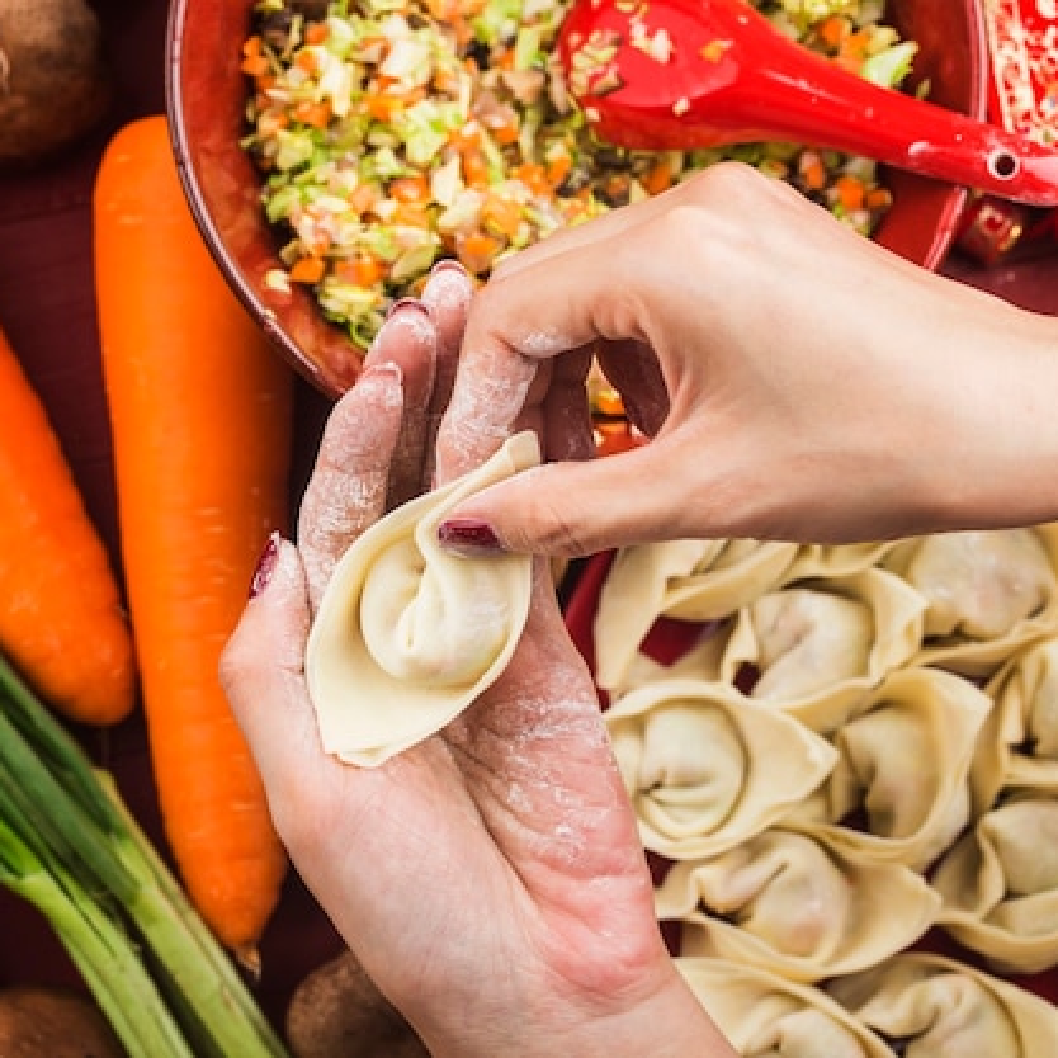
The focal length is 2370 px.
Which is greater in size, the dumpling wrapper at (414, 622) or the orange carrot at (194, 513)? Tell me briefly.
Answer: That would be the orange carrot.
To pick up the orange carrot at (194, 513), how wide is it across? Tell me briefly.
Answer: It measures about 4 centimeters.
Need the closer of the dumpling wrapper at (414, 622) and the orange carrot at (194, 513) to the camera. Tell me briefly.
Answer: The dumpling wrapper, it seems.
